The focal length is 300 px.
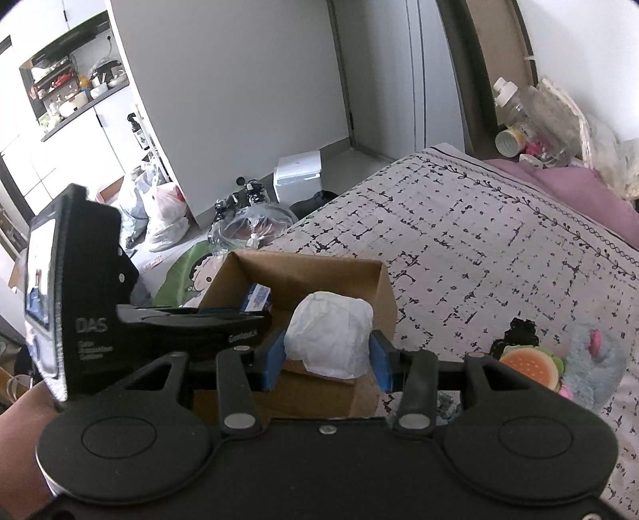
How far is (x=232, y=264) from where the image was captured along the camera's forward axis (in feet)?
0.947

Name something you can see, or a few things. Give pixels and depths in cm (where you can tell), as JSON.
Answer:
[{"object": "burger-shaped soft toy", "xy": [527, 366], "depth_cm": 19.3}, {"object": "bedspread", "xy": [479, 223], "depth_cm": 37.1}, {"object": "blue furry plush", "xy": [599, 356]}]

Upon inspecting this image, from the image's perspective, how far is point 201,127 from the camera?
3.471ft

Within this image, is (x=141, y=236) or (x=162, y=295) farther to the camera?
(x=141, y=236)

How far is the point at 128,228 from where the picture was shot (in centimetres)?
126.4

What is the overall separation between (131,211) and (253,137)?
0.705 m

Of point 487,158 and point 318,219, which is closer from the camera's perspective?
point 318,219

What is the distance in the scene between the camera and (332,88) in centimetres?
131.1

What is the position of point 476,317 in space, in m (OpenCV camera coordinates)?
(0.161, 0.059, 0.291)

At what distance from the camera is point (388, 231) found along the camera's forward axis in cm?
39.5

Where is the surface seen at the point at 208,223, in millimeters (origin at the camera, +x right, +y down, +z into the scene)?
(-550, -183, 1293)

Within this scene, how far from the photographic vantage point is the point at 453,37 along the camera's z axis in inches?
17.06

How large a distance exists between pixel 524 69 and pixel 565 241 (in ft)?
2.122

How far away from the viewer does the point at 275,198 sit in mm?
1278

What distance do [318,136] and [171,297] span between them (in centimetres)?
103.7

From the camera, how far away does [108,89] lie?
143.8cm

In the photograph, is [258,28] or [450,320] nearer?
[450,320]

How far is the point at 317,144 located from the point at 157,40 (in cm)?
94.6
